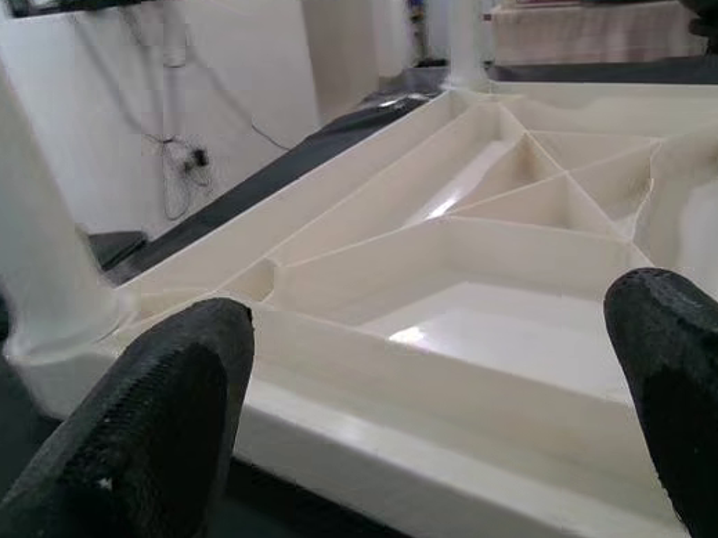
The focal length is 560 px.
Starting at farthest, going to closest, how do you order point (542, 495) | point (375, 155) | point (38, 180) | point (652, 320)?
1. point (375, 155)
2. point (38, 180)
3. point (542, 495)
4. point (652, 320)

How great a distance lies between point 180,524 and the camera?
7.4 cm

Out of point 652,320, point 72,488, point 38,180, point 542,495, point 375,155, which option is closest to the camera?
point 72,488

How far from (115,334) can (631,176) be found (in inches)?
11.65

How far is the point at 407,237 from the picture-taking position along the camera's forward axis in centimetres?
28.5

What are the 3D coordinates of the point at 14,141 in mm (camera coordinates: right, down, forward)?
(-133, -49, 218)

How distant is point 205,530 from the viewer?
8.1 cm

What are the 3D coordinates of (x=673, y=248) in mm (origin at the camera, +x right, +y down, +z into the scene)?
(156, -10, 269)

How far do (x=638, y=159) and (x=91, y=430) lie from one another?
0.347m

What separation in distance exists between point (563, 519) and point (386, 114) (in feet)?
1.827

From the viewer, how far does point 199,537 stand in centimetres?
7.9

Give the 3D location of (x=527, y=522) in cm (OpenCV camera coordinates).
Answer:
(4.3, 6.5, 14.4)

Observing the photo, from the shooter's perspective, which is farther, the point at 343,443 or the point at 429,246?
the point at 429,246

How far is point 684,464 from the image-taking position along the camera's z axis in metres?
0.075

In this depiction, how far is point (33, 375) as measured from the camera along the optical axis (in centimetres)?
23.9

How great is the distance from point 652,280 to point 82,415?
8.2cm

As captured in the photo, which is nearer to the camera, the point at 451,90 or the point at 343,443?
the point at 343,443

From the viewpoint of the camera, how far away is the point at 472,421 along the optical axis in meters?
0.181

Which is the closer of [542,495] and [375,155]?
[542,495]

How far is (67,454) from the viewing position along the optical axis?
63 mm

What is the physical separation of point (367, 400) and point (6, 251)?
15.0cm

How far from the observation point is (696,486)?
0.237 feet

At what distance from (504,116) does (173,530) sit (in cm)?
47.7
